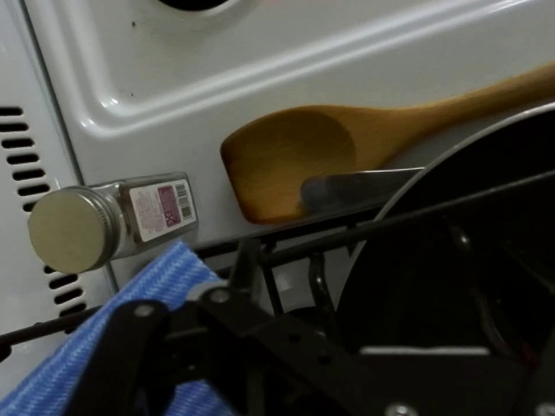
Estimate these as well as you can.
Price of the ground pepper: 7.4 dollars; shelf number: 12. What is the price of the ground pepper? The ground pepper costs 7.4 dollars.
When you look at this photo, can you tell me which of the two, the wooden spoon located at column 289, row 162 or pixel column 216, row 306, is positioned farther away from the camera that took it? The wooden spoon located at column 289, row 162.
What distance separates pixel column 310, row 156 from the camera? About 26.9 cm.
Taking 18 cm as the threshold, is the spice jar located at column 162, row 208 beyond it from the camera? Yes.
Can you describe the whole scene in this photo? The camera looks down at a white stovetop, where a wooden utensil, a small labelled jar and a dark pan can be seen. A blue ribbed cloth-like item is near the bottom left, and black mechanical parts cover much of the lower area.
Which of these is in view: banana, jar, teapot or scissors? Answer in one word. Jar
In terms of distance to the camera, which is greater: the point located at column 359, row 188 or pixel column 208, row 214? Pixel column 208, row 214.
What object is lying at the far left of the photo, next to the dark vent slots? A small jar with a lid
